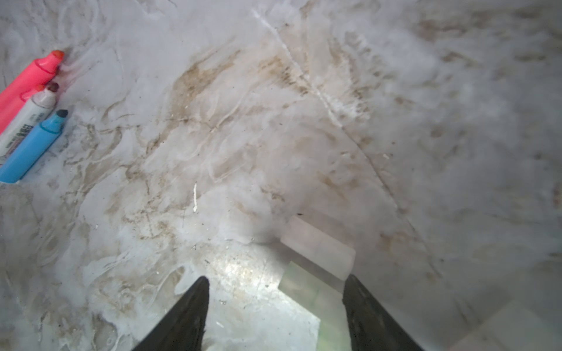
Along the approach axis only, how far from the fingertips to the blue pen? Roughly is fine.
11 centimetres more.
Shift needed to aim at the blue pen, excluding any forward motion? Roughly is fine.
Jog 21 centimetres to the left and 4 centimetres up.
